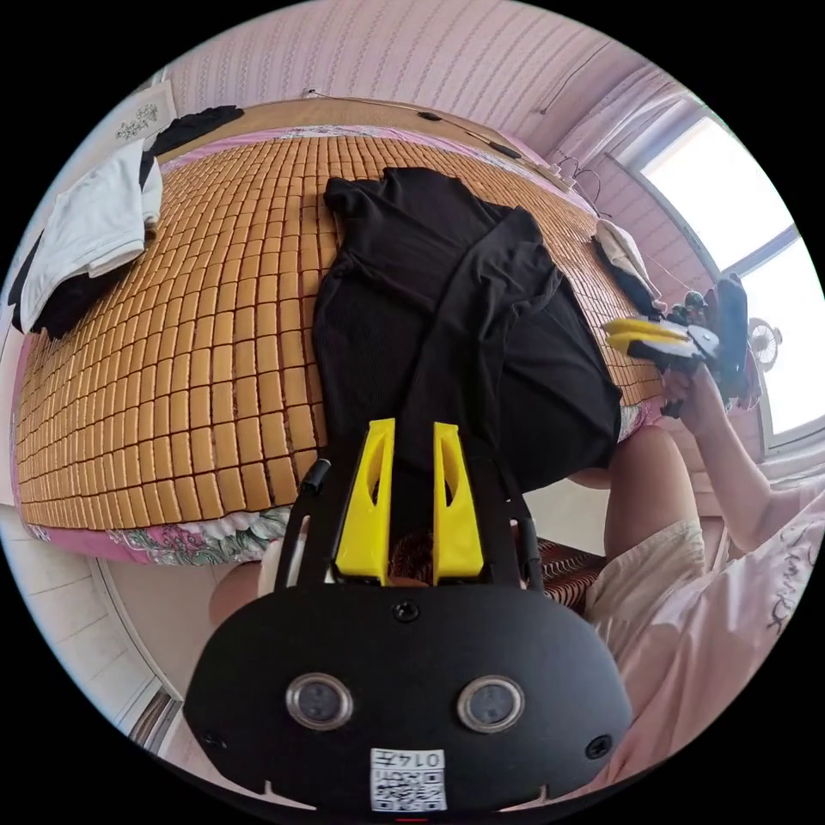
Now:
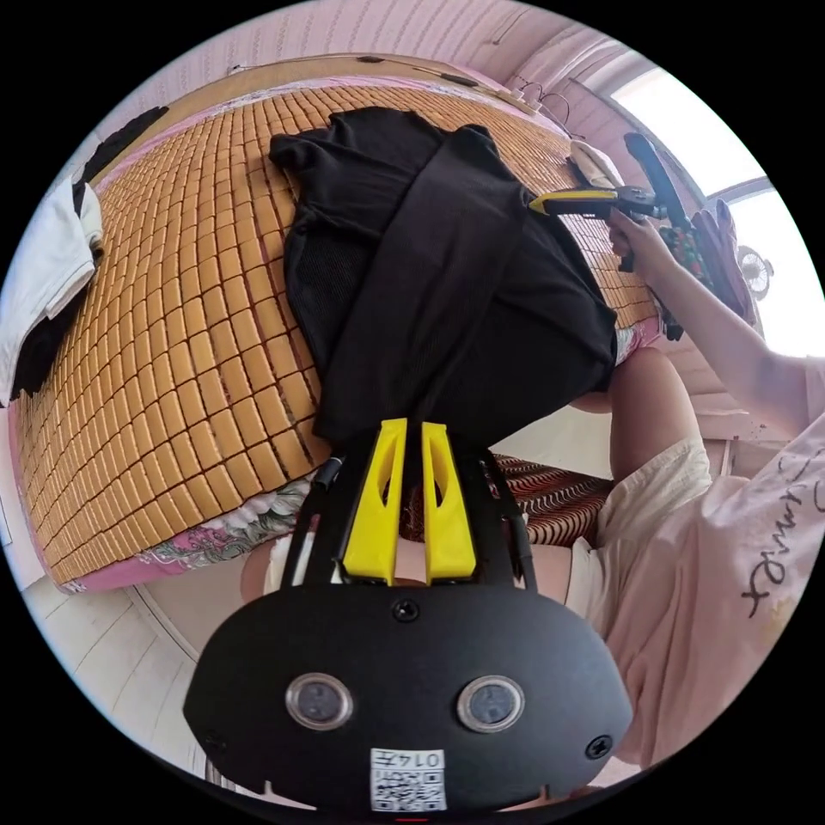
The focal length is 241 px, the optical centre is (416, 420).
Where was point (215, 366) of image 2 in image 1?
[231, 379]
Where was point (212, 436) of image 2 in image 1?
[211, 443]
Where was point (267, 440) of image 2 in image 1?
[262, 461]
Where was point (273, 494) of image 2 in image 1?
[256, 515]
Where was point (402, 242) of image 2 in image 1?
[425, 303]
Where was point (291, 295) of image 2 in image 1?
[316, 332]
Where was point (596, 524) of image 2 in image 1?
[584, 600]
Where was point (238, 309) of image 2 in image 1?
[265, 333]
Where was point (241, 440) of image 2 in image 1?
[238, 455]
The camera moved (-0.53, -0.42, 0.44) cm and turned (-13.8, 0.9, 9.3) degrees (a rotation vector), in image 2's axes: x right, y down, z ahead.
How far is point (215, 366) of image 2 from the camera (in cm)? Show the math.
Match in image 1: (231, 379)
Lens distortion: too large to triangulate
Depth by eye ~ 17.5 cm
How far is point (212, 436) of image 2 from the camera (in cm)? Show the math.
Match in image 1: (211, 443)
Lens distortion: too large to triangulate
Depth by eye ~ 17.2 cm
